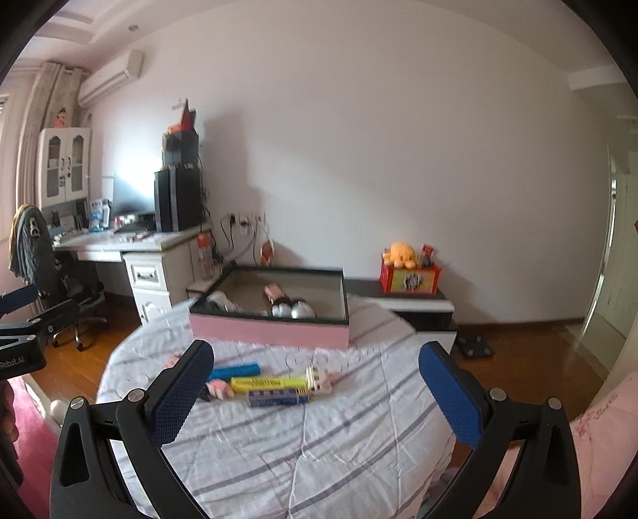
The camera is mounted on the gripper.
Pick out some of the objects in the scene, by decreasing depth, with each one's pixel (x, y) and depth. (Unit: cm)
1. computer monitor: [132, 194], 129.7 cm
2. red box: [392, 280], 129.4 cm
3. orange octopus plush: [400, 255], 126.0 cm
4. black computer tower: [178, 199], 113.1 cm
5. pink storage box: [324, 290], 59.8 cm
6. white toy: [219, 298], 43.9 cm
7. white toy: [282, 310], 40.0 cm
8. white toy: [301, 310], 39.7 cm
9. blue tube: [225, 373], 30.4 cm
10. white toy: [318, 379], 29.6 cm
11. yellow box: [238, 385], 29.2 cm
12. pink toy: [219, 389], 27.2 cm

